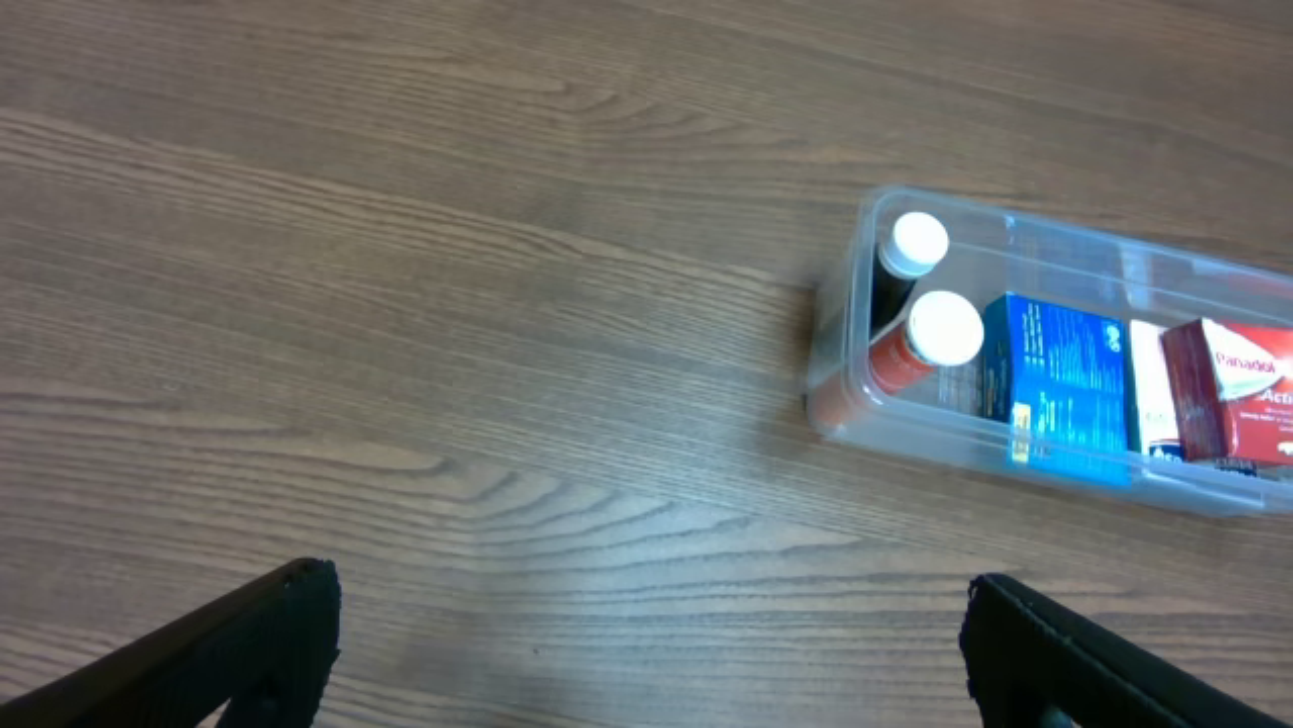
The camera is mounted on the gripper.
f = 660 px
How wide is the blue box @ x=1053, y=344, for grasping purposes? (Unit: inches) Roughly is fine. About 3 in.
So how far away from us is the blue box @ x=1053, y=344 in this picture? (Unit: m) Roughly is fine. Roughly 0.42 m.
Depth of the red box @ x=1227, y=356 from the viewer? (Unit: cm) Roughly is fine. Approximately 39 cm.
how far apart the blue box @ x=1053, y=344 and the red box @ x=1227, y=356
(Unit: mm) Estimated: 92 mm.
